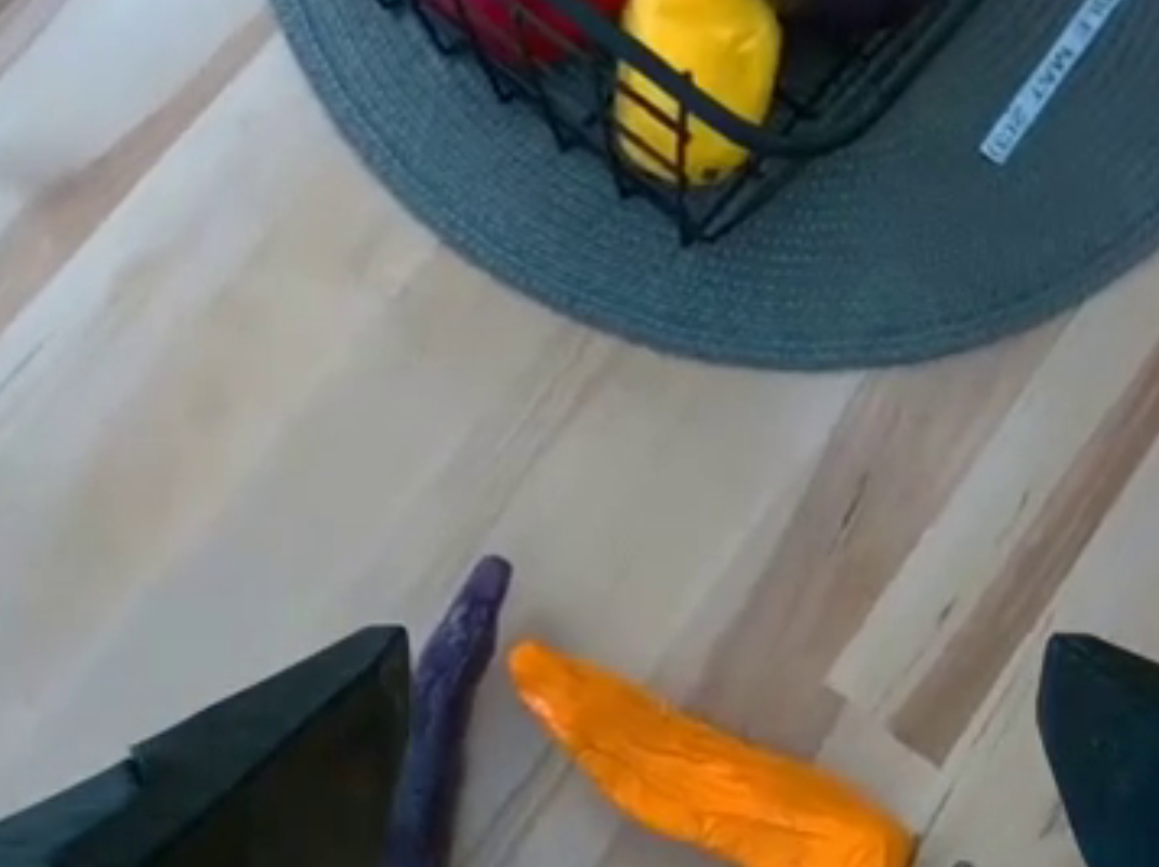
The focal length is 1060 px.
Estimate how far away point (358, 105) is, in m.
0.336
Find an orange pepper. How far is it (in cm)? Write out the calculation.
Pixel: (712, 780)
Endpoints: (701, 848), (752, 743)
Span in pixels = sqrt((752 - 701)^2 + (848 - 743)^2) = 117 px
Physical span ≈ 3.2 cm
Distance = focal length * physical span / span in pixels = 1060 * 3.2 / 117 = 29.0 cm
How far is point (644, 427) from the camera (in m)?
0.326
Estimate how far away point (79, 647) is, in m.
0.306
